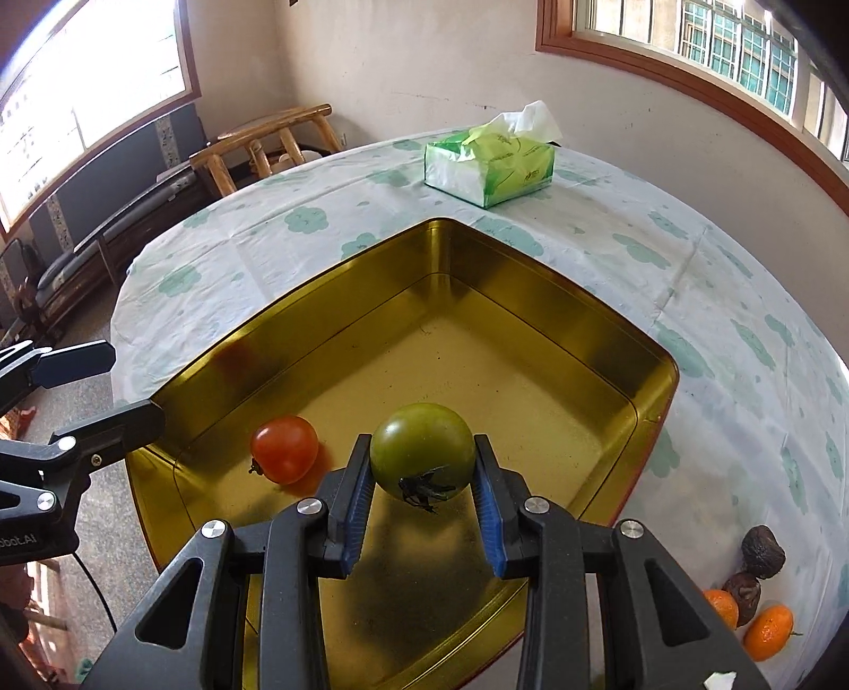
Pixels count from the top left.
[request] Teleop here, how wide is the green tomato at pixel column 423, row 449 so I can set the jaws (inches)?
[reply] Close to 1.4 in.
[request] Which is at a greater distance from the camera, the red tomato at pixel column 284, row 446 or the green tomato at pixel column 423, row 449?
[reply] The red tomato is further.
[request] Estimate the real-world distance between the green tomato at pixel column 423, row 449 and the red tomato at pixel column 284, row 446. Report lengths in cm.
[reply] Just about 7.3 cm.
